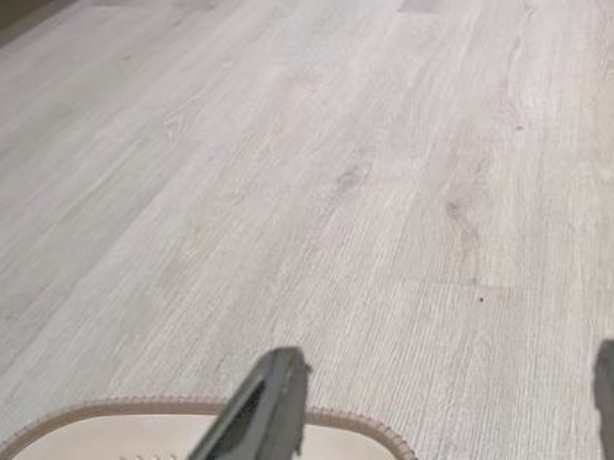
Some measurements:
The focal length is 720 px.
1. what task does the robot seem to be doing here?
The task isn't clear; the open gripper is just hovering over a pale wood-look surface with nothing in its grip.
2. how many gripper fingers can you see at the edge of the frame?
Two gripper fingers are visible, one at the bottom and one at the right edge.
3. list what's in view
A pale wood-grain surface, part of a cream item with a stitched-looking tan rim, two dark grey gripper fingers, and a brownish area in the top left corner.
4. Which is the far one, the spot @ <92, 459> or the surface at <502, 113>? Reply in plain English.
The surface at <502, 113>, by depth.
5. What's the camera depth reading for the surface at <113, 161>? Measure in cm. Reply in plain English.
The surface at <113, 161> sits about 122 centimeters away.
6. Between the surface at <477, 0> and the surface at <437, 427>, what's closest to the camera? Reply in plain English.
The surface at <437, 427> is closer.
7. What is the depth value of the surface at <551, 19>? Measure in cm. Reply in plain English.
I'd estimate 152 centimeters.
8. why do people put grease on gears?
Grease cuts friction and wear between the teeth, so the gears run smoother and last longer.
